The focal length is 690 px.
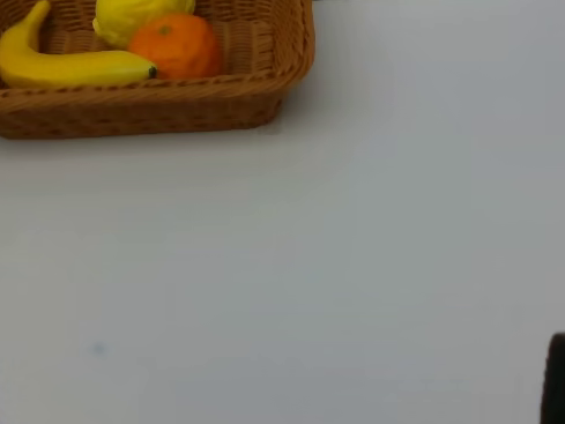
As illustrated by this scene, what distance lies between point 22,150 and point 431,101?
336 millimetres

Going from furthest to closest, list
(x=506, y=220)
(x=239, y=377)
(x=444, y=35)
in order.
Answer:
1. (x=444, y=35)
2. (x=506, y=220)
3. (x=239, y=377)

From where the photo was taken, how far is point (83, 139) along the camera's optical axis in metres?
0.568

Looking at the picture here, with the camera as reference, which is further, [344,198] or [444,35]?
[444,35]

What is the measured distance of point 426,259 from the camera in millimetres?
464

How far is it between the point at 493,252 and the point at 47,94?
0.327 meters

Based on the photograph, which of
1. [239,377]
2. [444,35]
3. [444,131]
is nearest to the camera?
[239,377]

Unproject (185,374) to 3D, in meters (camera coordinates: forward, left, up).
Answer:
(0.419, 0.058, -0.098)

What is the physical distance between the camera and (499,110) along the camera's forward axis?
55.4 centimetres

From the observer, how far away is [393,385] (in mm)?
407

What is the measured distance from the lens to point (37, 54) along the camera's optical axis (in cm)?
55.4

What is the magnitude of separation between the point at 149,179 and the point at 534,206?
0.278 m

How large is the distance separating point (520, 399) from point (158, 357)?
210mm

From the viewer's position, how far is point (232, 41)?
0.621 meters

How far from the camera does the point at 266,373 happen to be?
0.417 metres

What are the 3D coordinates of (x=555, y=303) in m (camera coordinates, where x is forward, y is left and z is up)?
(0.436, -0.165, -0.055)

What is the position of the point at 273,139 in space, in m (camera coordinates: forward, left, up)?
(0.552, 0.007, 0.058)

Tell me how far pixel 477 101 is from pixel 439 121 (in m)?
0.039

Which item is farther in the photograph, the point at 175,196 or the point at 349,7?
the point at 349,7

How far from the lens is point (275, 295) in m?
0.453

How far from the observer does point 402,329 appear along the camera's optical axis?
43.0cm

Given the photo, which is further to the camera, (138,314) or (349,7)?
(349,7)

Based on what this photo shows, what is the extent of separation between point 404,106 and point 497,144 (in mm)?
79
